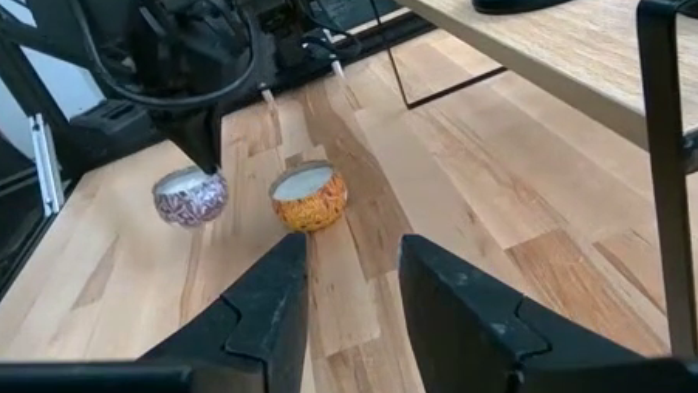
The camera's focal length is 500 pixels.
1. How far does the camera sit from the surface at (251, 42)? Answer in a sentence.
Judging by eye, the surface at (251, 42) is 34.6 centimetres from the camera.
2. How far does the camera sit from the surface at (341, 280)? Answer in a sentence.
Judging by eye, the surface at (341, 280) is 35.2 centimetres from the camera.
3. How far does the camera sit from the surface at (64, 42)? Answer in a sentence.
Judging by eye, the surface at (64, 42) is 27.7 centimetres from the camera.
4. How far does the camera sit from the surface at (268, 220)? Answer in a sentence.
Judging by eye, the surface at (268, 220) is 45.0 centimetres from the camera.
5. How far does the camera sit from the surface at (472, 31)? Answer in a sentence.
Judging by eye, the surface at (472, 31) is 24.1 centimetres from the camera.
